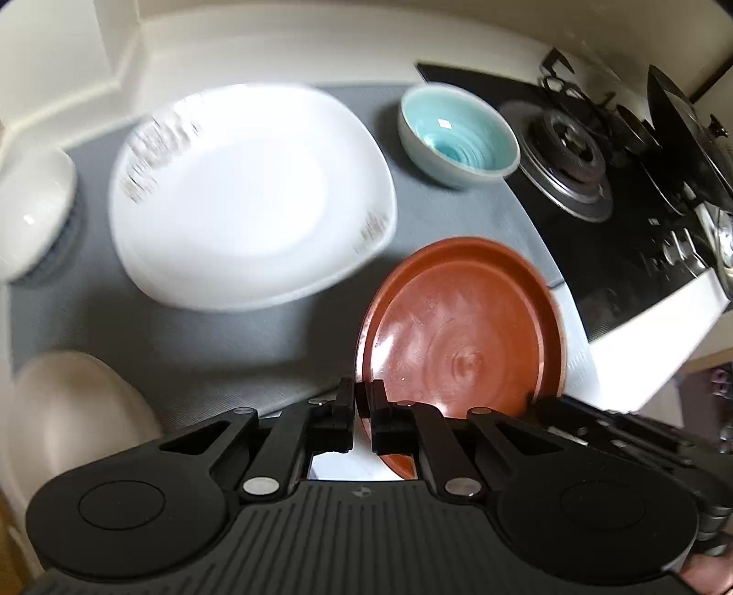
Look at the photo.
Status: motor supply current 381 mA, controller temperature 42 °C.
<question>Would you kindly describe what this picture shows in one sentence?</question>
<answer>A black two-fingered gripper is at the rim of a red-brown round plate over a grey kitchen surface, with a large white dish, a teal bowl, other pale dishes and a black stovetop nearby.</answer>
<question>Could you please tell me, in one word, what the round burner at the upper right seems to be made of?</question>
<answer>Metal</answer>
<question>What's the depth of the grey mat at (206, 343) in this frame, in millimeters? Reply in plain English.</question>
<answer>The depth is 216 millimeters.</answer>
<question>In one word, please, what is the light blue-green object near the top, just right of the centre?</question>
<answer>Bowl</answer>
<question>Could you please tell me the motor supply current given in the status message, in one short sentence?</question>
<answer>The motor supply current is 381 mA.</answer>
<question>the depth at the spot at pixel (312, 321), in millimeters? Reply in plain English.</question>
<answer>Depth: 238 millimeters.</answer>
